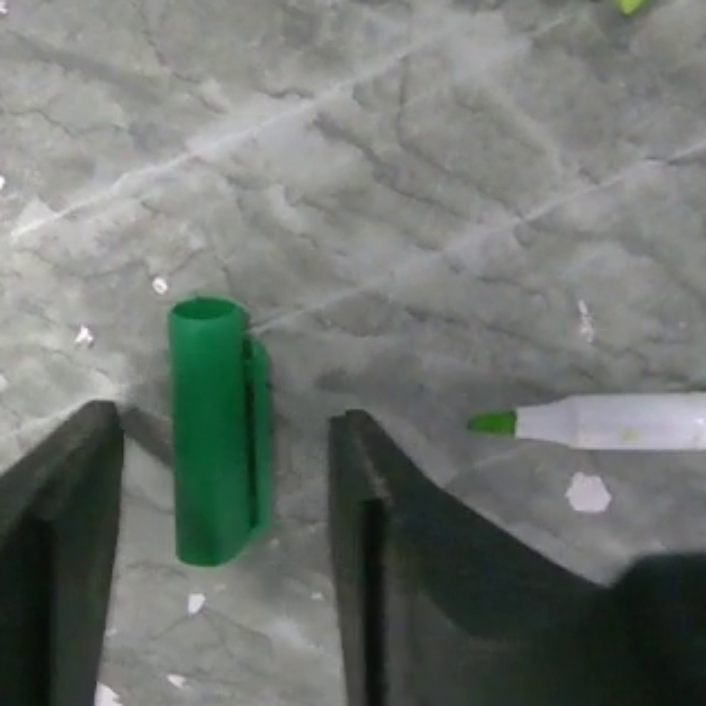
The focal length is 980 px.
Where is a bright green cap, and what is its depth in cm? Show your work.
Pixel: (216, 358)
Edges: (216, 299), (226, 560)
Apparent size = √((226 - 216)² + (560 - 299)²) = 261 px
True size ≈ 4.2 cm
Depth = focal length × true size / apparent size = 980 × 4.2 / 261 = 15.8 cm
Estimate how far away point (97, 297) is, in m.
0.150
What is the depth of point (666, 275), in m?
0.142
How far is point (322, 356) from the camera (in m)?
0.151
